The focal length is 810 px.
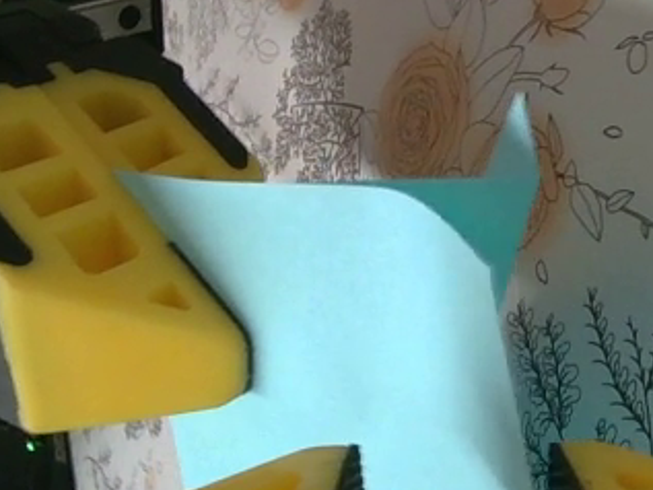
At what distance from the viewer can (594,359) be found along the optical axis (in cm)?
13.5

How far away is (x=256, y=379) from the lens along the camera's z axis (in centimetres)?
13.8

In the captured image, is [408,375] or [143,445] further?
[143,445]

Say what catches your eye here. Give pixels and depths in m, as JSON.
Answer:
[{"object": "paper", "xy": [380, 299], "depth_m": 0.110}]

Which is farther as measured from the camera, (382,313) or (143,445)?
(143,445)

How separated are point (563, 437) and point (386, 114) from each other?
99 mm

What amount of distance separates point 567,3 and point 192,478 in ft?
0.386

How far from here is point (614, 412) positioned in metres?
0.130

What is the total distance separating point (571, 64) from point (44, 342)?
0.334ft

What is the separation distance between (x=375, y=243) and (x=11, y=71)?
0.086 m

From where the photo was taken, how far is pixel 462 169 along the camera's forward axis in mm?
174

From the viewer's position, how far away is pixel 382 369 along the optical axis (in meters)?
0.116

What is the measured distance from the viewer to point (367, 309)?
11.3 cm

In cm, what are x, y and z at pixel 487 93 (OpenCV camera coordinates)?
(3.5, -3.2, 16.9)

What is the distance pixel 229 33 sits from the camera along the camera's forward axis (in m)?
0.328

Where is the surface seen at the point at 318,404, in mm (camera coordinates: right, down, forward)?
(-1, 25, 129)

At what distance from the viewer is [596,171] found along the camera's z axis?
13.7cm

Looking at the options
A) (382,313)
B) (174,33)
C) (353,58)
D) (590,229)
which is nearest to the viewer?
(382,313)
